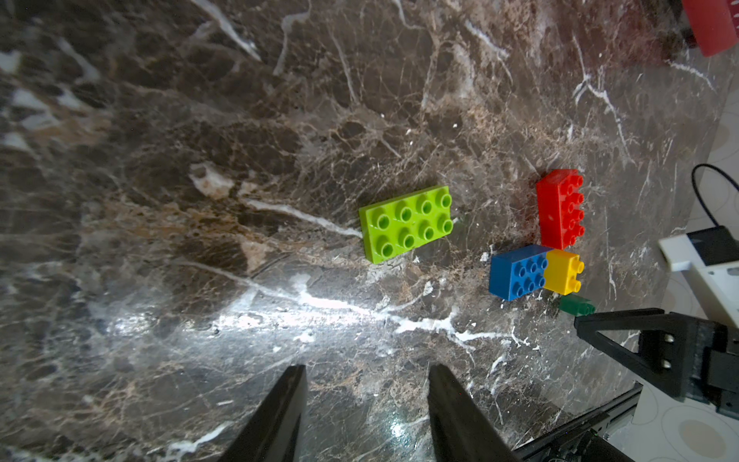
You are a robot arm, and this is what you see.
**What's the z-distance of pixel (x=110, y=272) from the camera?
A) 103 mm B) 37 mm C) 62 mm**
A

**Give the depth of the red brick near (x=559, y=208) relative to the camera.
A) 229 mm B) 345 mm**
A

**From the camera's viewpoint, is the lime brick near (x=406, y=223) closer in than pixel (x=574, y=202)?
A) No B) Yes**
B

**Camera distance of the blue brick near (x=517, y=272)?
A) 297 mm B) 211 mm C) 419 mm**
B

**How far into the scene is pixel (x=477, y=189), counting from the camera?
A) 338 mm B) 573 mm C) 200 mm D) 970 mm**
C

